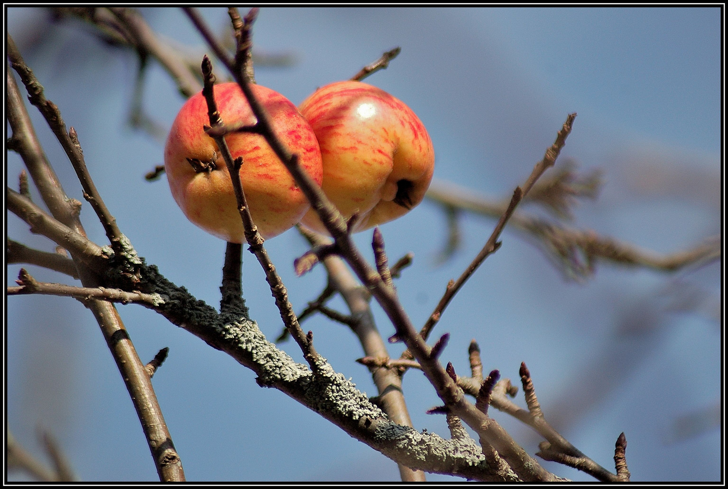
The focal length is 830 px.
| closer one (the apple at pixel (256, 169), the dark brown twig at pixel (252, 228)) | The dark brown twig. |
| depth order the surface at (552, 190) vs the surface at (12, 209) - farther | The surface at (552, 190). |
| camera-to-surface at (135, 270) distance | 36 centimetres. |
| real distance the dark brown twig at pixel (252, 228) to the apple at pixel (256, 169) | 6 centimetres. |
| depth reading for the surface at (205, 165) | 37 centimetres. |
